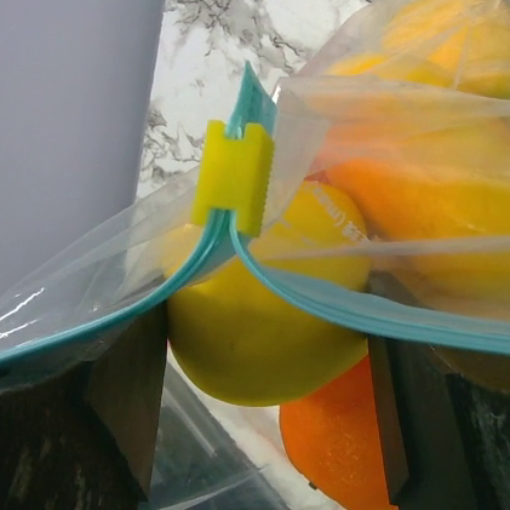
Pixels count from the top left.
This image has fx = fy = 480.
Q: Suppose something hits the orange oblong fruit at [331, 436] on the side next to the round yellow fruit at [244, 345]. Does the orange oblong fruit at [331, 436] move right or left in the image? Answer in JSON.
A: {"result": "right"}
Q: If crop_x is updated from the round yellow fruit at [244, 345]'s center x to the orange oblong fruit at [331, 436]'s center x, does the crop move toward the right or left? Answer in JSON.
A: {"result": "right"}
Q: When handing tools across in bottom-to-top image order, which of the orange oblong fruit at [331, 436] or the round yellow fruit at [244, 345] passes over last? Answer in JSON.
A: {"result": "the round yellow fruit"}
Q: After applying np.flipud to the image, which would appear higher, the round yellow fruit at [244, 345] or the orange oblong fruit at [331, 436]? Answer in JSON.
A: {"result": "the orange oblong fruit"}
